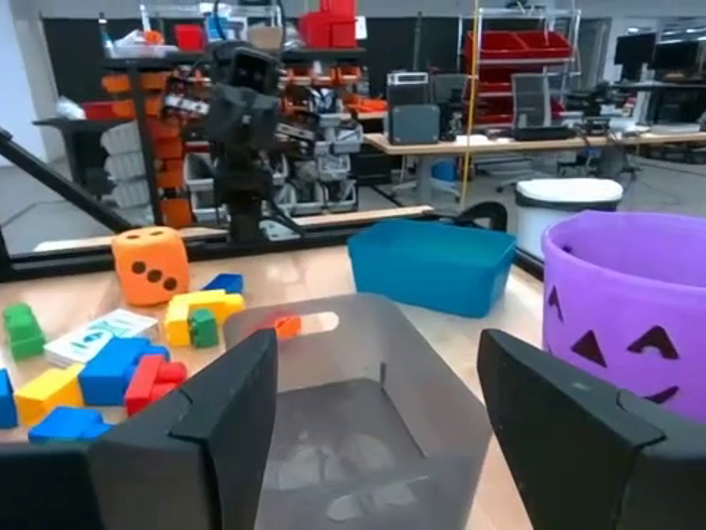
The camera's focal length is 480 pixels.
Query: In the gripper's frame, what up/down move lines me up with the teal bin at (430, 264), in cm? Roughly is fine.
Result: down: 13 centimeters
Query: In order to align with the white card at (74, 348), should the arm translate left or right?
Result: left
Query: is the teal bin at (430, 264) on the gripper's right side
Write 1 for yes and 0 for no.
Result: 1
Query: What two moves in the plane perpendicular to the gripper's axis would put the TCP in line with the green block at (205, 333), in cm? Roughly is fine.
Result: left: 15 centimeters, down: 18 centimeters
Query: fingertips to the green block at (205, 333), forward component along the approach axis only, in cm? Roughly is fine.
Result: 33 centimeters
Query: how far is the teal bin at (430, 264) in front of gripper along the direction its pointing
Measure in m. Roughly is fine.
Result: 0.40 meters
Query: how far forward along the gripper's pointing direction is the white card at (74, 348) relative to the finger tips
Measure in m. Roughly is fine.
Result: 0.31 meters
